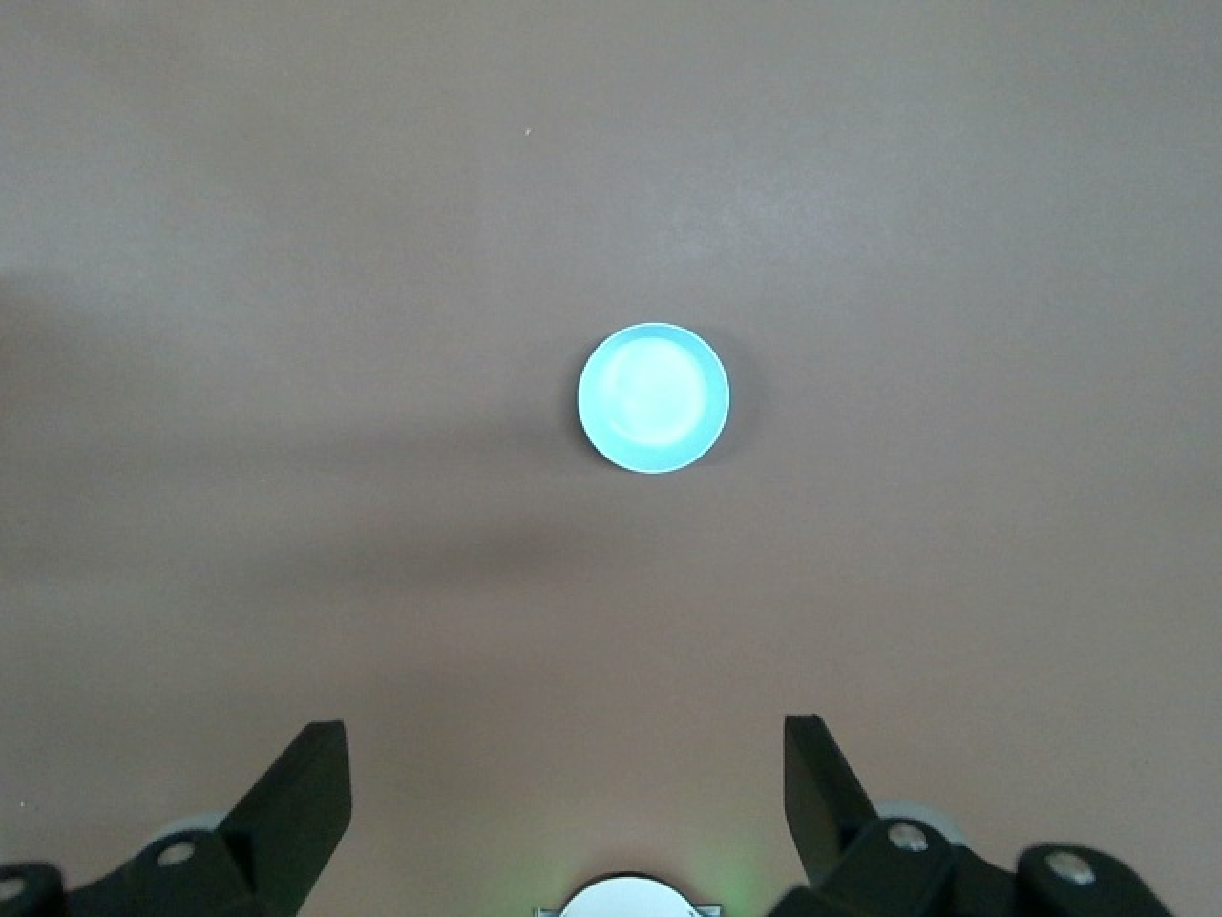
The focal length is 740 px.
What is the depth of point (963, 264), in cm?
59.5
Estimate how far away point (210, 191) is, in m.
0.589
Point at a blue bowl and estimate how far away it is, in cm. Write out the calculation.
Position in the image: (655, 386)
Edge pixels: (579, 398), (728, 398)
Apparent size = 728 - 579 = 149 px
Real size: about 12.1 cm
Depth = focal length * real size / apparent size = 740 * 12.1 / 149 = 60.1 cm
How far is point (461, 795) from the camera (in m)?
0.705
